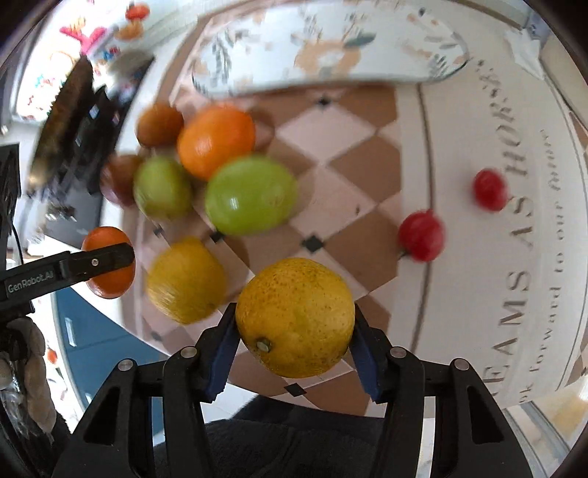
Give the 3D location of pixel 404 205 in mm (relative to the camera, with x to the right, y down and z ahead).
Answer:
(75, -30, 138)

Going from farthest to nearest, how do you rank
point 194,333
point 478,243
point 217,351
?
point 194,333
point 478,243
point 217,351

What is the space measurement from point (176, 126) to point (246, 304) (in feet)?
0.632

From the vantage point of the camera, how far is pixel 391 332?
0.138 meters

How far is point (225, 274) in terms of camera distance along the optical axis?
0.179 metres

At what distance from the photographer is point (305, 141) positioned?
0.161 meters

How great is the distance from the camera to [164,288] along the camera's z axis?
135 millimetres

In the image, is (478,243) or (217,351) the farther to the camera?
(478,243)

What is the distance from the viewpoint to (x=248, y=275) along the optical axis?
173 millimetres

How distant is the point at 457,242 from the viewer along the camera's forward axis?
0.410 feet

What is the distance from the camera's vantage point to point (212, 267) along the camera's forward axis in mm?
152

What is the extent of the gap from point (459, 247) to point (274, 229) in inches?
5.28

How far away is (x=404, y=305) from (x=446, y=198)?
0.263 feet

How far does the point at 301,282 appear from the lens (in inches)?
3.54

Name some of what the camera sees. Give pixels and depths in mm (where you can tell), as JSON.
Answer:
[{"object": "floral oval tray", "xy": [330, 43]}, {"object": "yellow lemon", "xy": [296, 316], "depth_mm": 82}]

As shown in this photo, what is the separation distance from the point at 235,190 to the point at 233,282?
0.083 metres

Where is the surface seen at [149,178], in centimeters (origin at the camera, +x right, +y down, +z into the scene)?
(-11.3, -5.6, 14.8)

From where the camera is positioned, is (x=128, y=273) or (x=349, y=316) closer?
(x=349, y=316)
